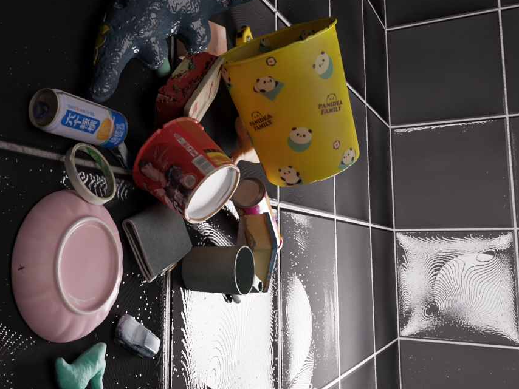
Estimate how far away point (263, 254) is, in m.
1.020
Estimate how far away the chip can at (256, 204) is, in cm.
111.3
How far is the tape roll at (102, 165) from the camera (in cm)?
73.3
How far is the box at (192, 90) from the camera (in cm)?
92.2
